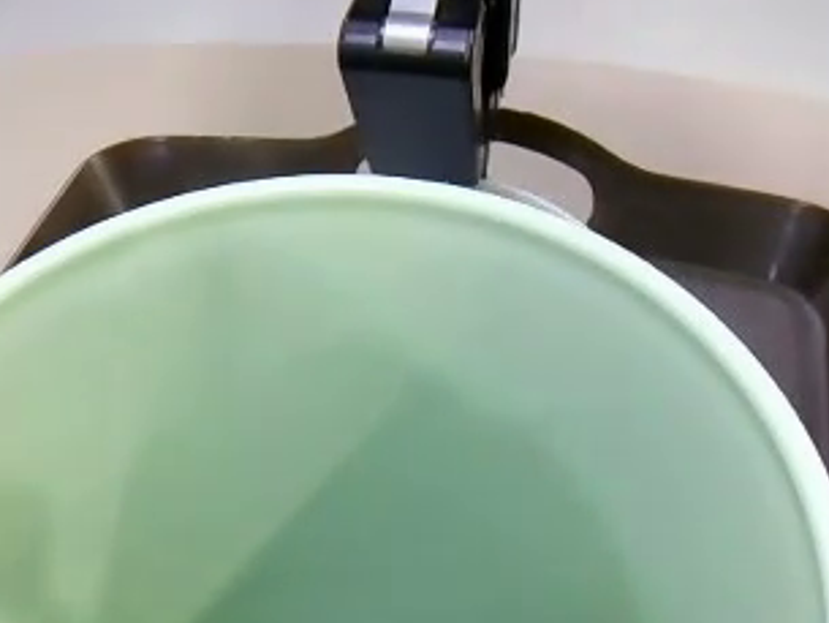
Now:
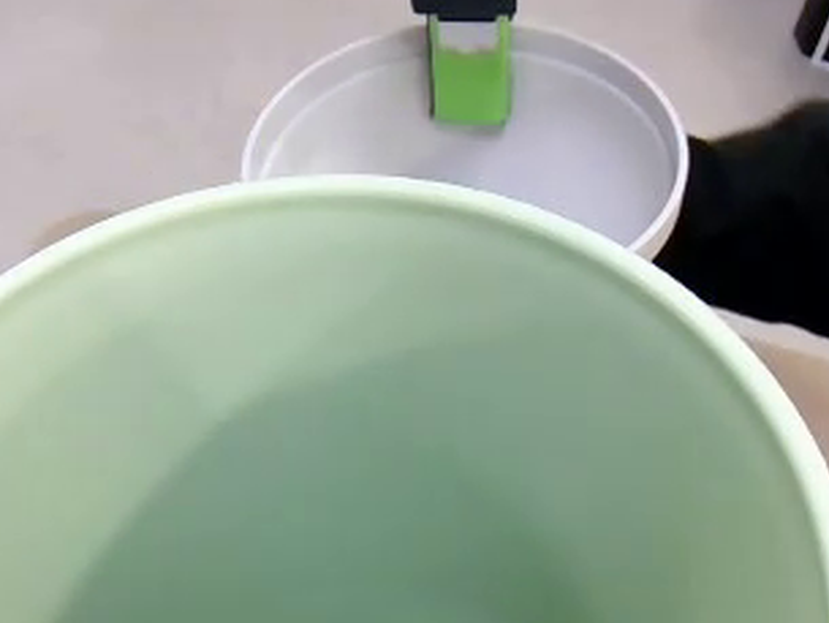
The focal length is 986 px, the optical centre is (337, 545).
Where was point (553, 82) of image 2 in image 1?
out of view
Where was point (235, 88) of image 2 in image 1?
hidden
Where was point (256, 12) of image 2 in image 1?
out of view
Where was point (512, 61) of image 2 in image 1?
out of view
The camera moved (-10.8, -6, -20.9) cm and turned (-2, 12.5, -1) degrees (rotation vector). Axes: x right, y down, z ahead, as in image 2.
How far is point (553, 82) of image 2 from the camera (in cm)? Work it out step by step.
In image 1: out of view, so can't triangulate
Depth by eye ~ 26.5 cm
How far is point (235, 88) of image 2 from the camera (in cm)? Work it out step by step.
In image 1: hidden, so can't triangulate
Depth by eye ~ 218.9 cm
